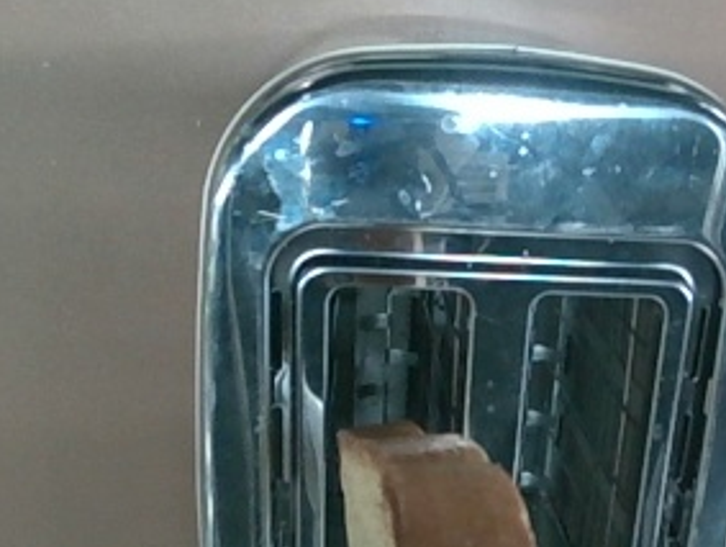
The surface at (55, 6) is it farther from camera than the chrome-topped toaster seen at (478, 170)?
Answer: yes
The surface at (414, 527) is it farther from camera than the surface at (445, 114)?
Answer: no
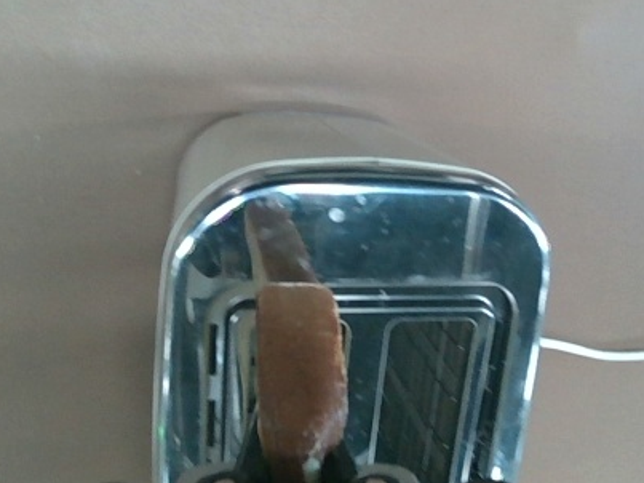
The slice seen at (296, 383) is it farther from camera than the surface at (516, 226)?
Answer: no
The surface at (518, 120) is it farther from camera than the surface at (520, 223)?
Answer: yes
